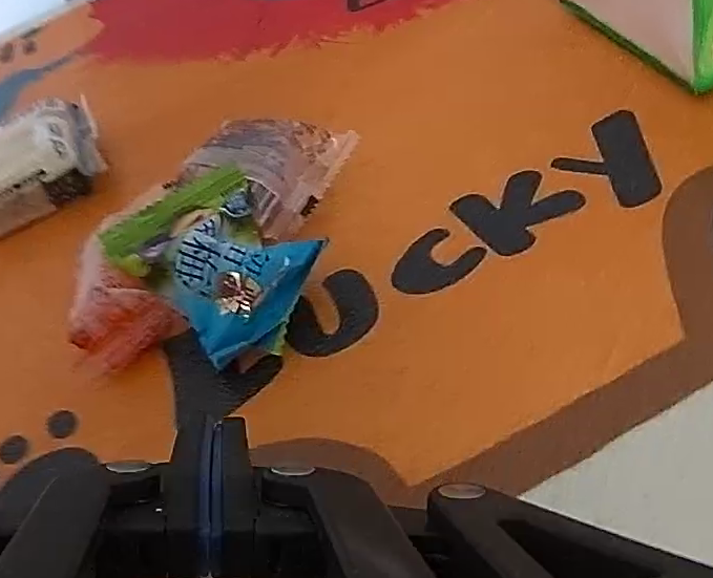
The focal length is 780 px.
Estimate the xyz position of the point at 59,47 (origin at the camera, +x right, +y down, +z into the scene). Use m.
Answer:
(-0.183, -0.152, 0.453)

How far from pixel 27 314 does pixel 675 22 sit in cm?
25.4

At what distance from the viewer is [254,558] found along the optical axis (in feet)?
0.32

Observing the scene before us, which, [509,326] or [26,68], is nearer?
[509,326]

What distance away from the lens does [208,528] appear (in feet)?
0.33

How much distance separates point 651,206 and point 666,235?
13mm

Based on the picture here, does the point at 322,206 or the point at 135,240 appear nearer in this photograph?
the point at 135,240

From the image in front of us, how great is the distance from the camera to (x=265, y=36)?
380 mm

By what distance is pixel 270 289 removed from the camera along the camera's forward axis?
22.2cm

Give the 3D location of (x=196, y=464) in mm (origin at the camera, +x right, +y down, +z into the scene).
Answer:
(-23, 26, 113)

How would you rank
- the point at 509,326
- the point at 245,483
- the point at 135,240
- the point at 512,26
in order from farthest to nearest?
the point at 512,26, the point at 135,240, the point at 509,326, the point at 245,483

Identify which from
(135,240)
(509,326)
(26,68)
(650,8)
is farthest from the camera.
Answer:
(26,68)

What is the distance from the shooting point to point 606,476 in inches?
6.86

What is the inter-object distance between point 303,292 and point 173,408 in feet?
0.18

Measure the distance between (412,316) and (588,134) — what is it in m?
0.10

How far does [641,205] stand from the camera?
0.764 feet

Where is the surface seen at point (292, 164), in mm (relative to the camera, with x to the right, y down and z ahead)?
(-21, -41, 256)

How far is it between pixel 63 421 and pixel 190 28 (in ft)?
0.87

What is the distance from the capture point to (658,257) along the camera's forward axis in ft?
0.71

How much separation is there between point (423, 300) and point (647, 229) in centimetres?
7.2

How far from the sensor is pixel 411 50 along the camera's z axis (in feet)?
1.09

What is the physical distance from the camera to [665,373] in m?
0.19
